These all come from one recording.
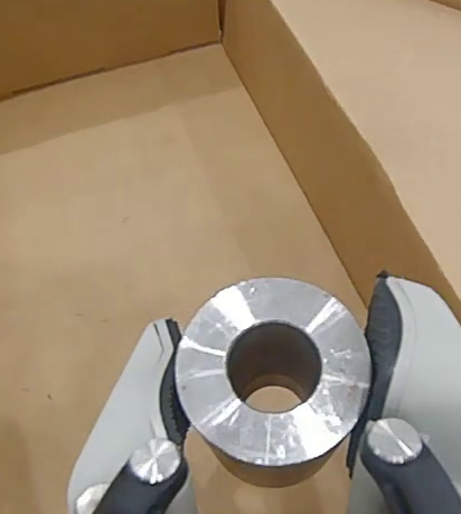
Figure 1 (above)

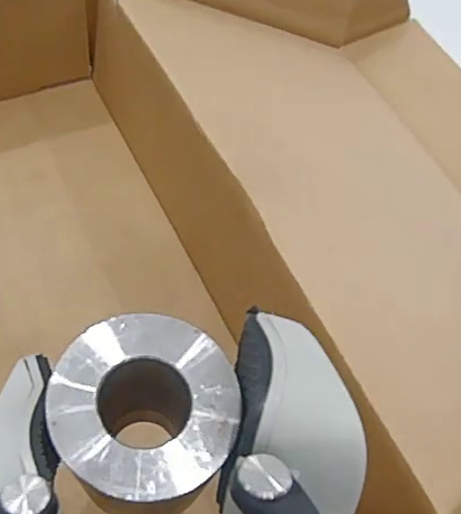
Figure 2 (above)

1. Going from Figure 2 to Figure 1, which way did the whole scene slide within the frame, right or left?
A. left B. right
B
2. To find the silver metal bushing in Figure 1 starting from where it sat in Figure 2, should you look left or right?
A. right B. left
A
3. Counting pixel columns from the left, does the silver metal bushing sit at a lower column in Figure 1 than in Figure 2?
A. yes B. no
B
